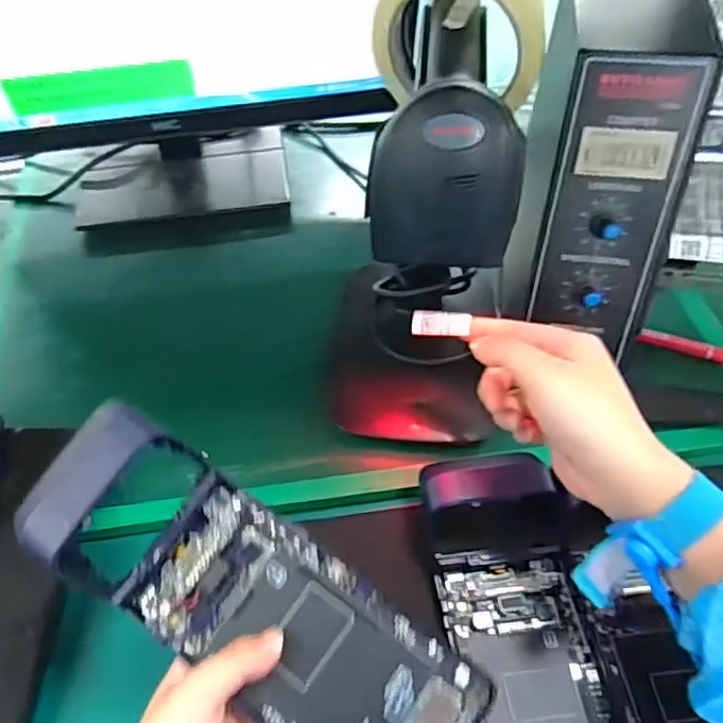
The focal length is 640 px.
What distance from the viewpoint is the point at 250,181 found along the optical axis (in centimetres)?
70.1

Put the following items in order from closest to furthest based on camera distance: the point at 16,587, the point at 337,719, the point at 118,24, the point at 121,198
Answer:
the point at 337,719 → the point at 16,587 → the point at 118,24 → the point at 121,198

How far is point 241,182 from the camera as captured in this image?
69.8 cm

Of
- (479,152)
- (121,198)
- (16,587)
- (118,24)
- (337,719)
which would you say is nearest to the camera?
(337,719)

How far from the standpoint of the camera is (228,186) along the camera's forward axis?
0.694m

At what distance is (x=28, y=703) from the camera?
0.340 meters

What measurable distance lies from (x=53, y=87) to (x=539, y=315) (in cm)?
44.6

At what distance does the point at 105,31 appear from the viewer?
55.3 centimetres

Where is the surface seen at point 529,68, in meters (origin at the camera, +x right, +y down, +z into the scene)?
(0.091, -0.161, 0.385)

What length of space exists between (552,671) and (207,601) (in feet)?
0.681

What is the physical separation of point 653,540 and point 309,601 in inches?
6.47

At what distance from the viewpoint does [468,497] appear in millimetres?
391

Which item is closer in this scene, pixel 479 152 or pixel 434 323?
pixel 479 152

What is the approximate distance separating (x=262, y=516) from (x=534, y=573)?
19.0cm

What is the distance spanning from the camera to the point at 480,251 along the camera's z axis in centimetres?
31.6

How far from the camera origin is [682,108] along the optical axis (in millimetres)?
362

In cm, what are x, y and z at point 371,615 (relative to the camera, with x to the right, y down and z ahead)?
(0.3, 11.7, 28.2)

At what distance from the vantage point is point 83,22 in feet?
1.776

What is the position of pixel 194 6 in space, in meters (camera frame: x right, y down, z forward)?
(-0.148, -0.302, 0.575)

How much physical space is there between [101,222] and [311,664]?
19.66 inches

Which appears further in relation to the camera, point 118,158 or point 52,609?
point 118,158

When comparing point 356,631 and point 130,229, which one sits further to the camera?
point 130,229

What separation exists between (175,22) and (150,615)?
1.656 ft
